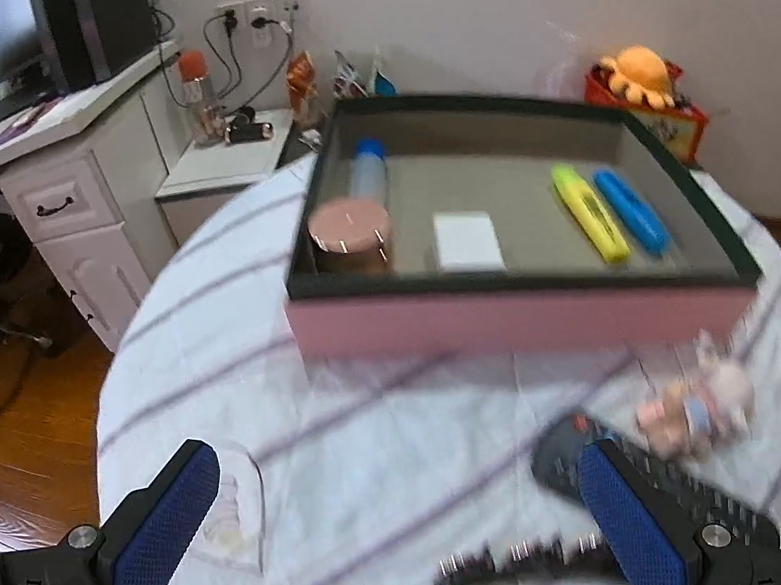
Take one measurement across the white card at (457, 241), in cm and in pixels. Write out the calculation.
True size ≈ 3.9 cm
Edges: (435, 242), (497, 240)
Size in pixels = √((497 − 435)² + (242 − 240)²) = 62 px
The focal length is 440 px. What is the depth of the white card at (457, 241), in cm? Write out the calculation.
Depth = focal length × true size / size in pixels = 440 × 3.9 / 62 = 27.7 cm
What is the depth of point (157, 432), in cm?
20.5
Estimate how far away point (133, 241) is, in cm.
81.0
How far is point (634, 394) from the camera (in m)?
0.215
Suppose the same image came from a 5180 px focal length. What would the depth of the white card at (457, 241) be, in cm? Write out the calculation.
Depth = focal length × true size / size in pixels = 5180 × 3.9 / 62 = 325.8 cm
